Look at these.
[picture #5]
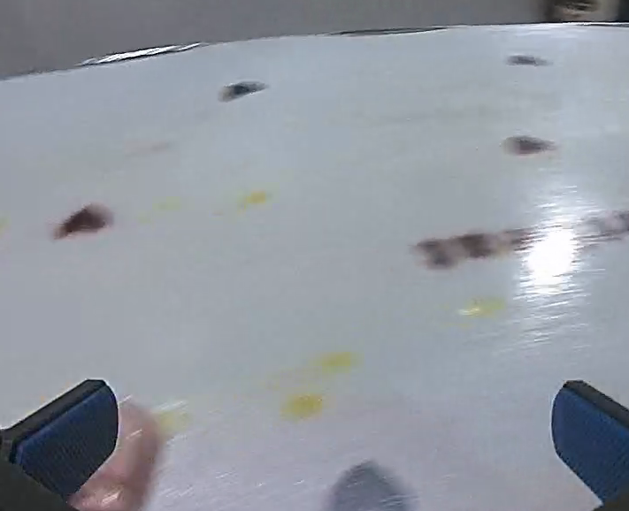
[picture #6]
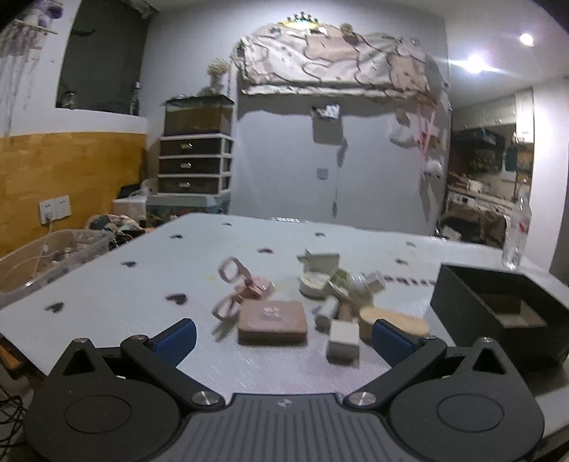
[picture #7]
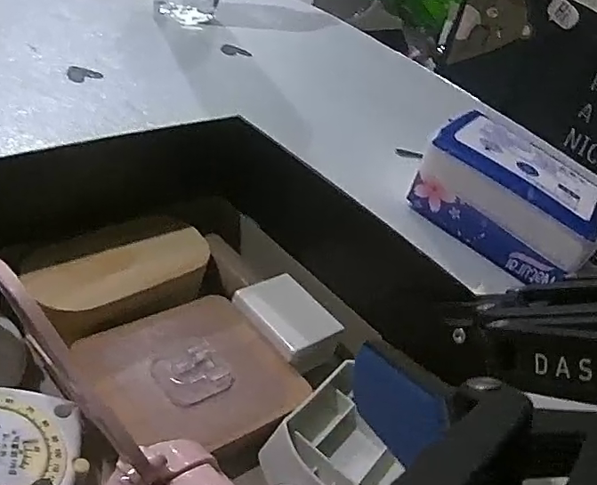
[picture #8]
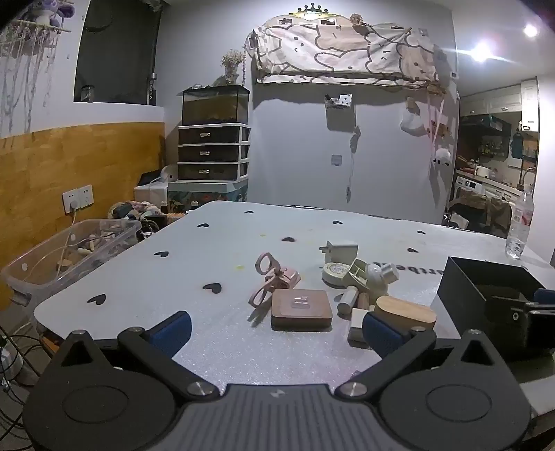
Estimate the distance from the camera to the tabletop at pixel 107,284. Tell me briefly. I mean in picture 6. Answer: Roughly 0.345m.
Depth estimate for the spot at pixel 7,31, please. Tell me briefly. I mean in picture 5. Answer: Around 1.061m.
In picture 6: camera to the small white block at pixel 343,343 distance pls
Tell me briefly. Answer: Approximately 0.248m.
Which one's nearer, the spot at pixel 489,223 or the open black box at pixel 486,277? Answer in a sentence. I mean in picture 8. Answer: The open black box at pixel 486,277 is nearer.
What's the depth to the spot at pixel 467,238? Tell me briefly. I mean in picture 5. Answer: Depth: 0.345m.
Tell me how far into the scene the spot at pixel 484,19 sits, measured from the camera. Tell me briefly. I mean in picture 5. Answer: 1.222m, roughly.
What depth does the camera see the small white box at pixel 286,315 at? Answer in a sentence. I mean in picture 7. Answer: I'd say 0.271m.
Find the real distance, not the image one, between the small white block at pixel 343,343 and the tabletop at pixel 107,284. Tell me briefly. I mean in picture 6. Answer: Estimated: 0.349m.
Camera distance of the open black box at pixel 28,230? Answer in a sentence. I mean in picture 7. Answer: It's about 0.249m away.
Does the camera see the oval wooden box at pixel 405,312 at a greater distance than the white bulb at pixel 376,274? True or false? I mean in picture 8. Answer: False
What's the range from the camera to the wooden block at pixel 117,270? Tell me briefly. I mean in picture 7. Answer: 0.256m or so.
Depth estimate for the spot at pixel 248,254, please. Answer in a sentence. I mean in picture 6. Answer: Its depth is about 0.515m.
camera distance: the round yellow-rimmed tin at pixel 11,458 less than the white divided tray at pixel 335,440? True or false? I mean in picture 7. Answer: True
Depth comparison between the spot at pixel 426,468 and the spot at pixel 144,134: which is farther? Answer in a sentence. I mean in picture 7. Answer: It would be the spot at pixel 144,134.
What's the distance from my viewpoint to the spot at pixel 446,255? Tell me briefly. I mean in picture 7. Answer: Roughly 0.394m.
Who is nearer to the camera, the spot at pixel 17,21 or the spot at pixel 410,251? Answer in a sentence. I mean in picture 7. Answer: The spot at pixel 410,251 is closer to the camera.
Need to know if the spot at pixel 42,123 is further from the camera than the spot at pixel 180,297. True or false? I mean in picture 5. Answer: True
